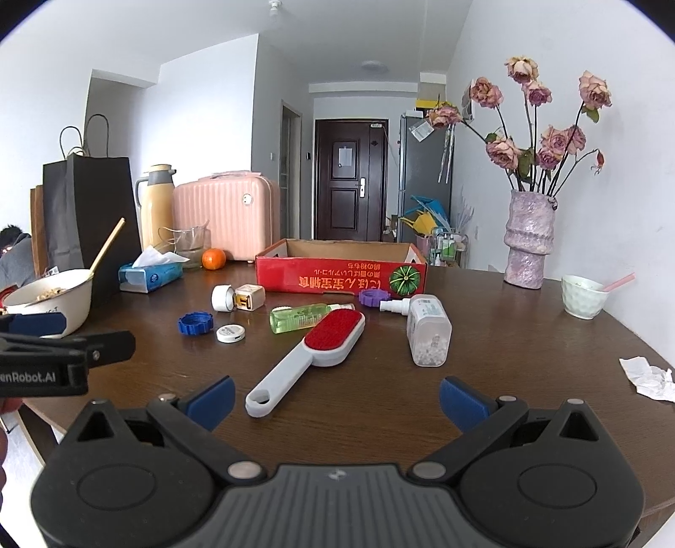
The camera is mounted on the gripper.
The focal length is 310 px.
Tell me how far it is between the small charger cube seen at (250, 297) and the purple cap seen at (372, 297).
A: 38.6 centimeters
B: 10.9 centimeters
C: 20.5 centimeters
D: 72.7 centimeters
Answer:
C
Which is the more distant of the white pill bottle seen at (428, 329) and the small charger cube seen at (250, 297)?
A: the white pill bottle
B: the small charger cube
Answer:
B
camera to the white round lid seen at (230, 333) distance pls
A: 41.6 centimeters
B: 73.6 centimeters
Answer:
A
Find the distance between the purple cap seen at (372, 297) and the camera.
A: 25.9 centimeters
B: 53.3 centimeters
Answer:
B
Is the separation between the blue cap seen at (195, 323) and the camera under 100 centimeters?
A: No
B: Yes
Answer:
B
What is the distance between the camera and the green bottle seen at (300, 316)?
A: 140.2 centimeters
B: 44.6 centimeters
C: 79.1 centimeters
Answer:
B
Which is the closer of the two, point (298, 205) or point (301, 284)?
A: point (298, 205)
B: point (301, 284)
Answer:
B
